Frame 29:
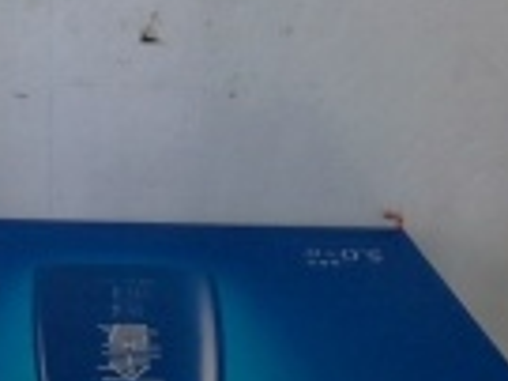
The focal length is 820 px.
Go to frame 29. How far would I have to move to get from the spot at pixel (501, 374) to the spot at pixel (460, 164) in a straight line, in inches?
4.7 inches
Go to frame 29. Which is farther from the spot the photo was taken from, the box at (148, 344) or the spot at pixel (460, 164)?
the spot at pixel (460, 164)
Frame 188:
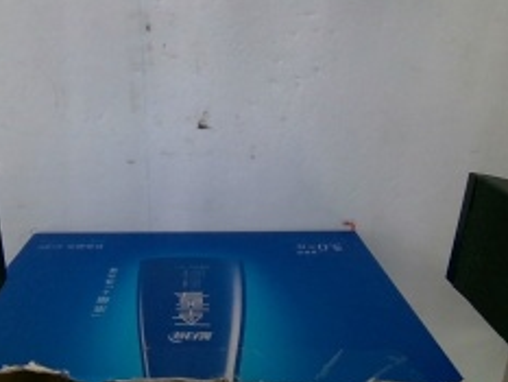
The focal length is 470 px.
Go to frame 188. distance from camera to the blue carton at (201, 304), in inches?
10.4 inches
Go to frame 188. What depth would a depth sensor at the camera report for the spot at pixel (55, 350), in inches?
8.6 inches
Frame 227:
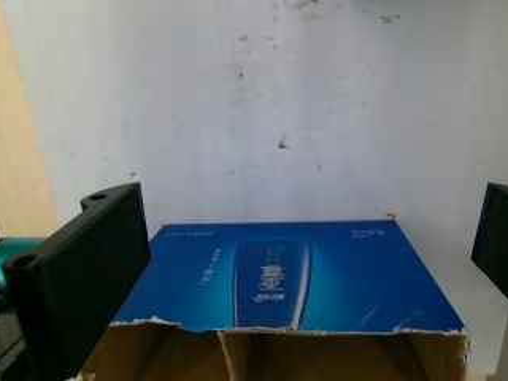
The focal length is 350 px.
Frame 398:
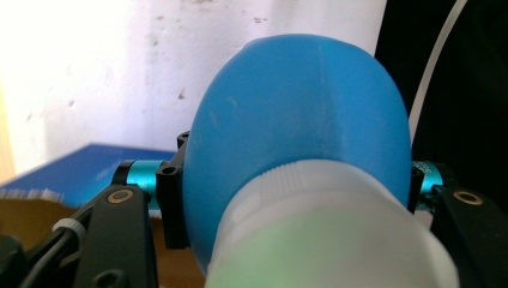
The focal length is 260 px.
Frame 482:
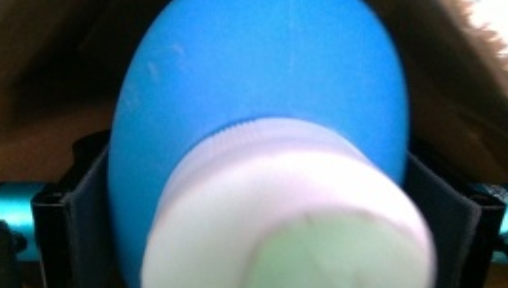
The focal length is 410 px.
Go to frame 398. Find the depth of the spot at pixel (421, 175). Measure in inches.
3.9 inches
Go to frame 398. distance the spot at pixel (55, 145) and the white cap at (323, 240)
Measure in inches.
17.6 inches
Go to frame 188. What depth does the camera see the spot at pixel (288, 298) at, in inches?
10.9 inches
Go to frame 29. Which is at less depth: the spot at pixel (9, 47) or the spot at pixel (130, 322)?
the spot at pixel (130, 322)
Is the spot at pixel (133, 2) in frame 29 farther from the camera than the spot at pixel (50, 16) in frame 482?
yes
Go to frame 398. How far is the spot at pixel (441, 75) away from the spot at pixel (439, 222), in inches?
16.0 inches
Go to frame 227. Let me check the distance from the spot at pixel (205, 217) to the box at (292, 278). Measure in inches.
5.5 inches
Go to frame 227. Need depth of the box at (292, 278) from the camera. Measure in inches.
10.2 inches
